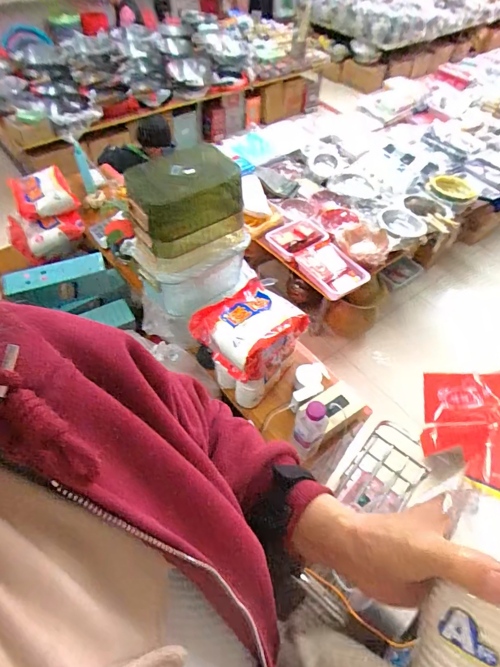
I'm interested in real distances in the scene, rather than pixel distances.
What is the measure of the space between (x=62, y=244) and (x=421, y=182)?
7.100 ft

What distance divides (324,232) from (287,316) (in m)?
1.501

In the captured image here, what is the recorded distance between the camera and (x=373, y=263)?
2081 millimetres

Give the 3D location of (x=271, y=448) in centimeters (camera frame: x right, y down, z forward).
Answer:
(2.1, 10.7, 36.7)

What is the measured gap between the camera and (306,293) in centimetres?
245.5

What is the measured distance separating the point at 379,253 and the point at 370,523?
1.907 m

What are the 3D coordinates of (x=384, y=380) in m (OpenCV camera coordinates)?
(0.810, 0.282, 2.362)

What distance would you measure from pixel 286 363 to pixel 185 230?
45.6cm

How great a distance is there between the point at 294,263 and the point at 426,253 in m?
0.959

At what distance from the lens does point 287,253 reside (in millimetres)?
2098

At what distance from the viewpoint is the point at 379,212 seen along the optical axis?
2476 mm

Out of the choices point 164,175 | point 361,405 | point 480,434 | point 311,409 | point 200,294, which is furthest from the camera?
point 200,294

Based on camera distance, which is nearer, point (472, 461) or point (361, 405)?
point (472, 461)

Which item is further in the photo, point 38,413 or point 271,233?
point 271,233

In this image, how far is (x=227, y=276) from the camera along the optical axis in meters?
1.094

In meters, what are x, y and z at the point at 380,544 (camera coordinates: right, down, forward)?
(0.085, 0.138, 0.257)

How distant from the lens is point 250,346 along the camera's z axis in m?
0.847

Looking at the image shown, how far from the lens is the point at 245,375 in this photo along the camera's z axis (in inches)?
34.70

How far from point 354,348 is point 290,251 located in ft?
2.401

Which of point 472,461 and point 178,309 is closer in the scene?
point 472,461

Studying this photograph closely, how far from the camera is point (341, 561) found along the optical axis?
288mm

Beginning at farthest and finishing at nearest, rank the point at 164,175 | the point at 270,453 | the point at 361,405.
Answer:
the point at 361,405
the point at 164,175
the point at 270,453

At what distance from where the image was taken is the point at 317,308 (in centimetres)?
238.2
